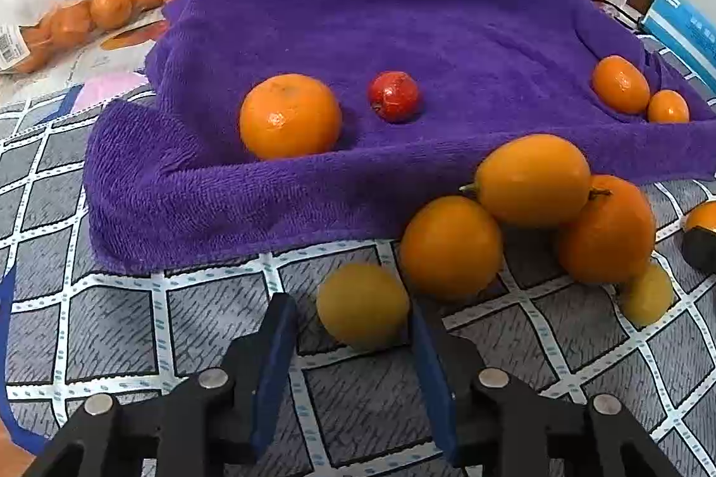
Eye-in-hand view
Between the small yellow-green fruit seen at (363, 302) and the purple towel, the one that lies farther from the camera is the purple towel.
The true width of the small red fruit seen at (395, 97) is 2.4 cm.
The width across the small yellow-green fruit seen at (363, 302) works out to 2.7 cm.
The direct distance between the purple towel seen at (500, 54) and the small red fruit seen at (395, 97) works out to 11.9 cm.
The distance from the camera to the small red fruit seen at (395, 97) is 17.2 cm.
